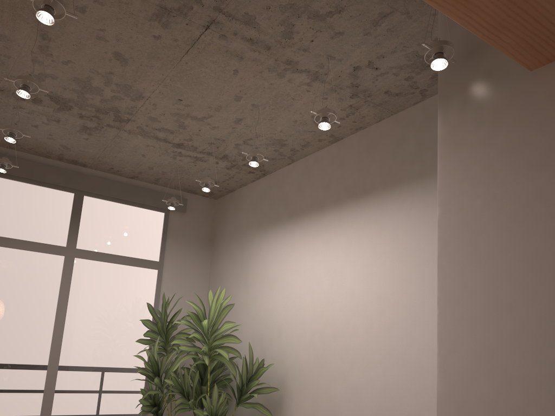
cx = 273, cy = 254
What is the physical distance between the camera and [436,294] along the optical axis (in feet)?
9.95

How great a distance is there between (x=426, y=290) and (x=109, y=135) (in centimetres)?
309

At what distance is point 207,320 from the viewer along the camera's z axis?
12.8 feet

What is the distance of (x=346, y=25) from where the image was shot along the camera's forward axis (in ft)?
8.73

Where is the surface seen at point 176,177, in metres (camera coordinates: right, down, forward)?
(-1.10, -0.86, 5.38)

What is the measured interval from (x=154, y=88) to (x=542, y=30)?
2575 mm

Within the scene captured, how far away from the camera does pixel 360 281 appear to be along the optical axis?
3635 millimetres

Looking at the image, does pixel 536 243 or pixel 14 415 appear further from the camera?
pixel 14 415

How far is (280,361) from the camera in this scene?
14.3 feet

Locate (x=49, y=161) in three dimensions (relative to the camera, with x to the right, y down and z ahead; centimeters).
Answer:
(-238, -99, 505)

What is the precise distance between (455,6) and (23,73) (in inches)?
119

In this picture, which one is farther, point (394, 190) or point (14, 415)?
point (14, 415)

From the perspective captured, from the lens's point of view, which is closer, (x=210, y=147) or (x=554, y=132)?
(x=554, y=132)

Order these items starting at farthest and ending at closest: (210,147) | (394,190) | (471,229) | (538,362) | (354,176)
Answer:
1. (210,147)
2. (354,176)
3. (394,190)
4. (471,229)
5. (538,362)

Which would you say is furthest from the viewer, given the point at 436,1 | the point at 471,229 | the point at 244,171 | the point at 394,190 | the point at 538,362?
the point at 244,171

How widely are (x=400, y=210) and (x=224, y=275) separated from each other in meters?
2.68

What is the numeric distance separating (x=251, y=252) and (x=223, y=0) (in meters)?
2.91

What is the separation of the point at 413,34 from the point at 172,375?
3.14 metres

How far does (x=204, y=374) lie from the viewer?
4.54 metres

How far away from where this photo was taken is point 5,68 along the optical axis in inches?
132

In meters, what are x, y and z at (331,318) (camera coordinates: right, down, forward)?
(0.46, 0.51, 3.85)

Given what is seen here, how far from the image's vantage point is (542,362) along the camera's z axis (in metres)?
1.73

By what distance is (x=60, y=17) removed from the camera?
2.12m
